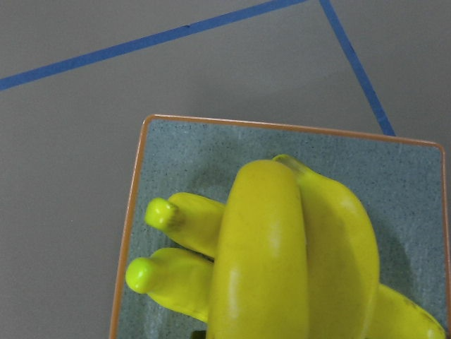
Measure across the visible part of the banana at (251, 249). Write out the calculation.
Physical size ≈ 3.4 cm
Endpoints: (217, 249), (305, 249)
Size in the image = 305 - 217 = 88 px
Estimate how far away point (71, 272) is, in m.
0.253
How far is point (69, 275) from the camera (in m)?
0.253
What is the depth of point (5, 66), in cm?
27.9
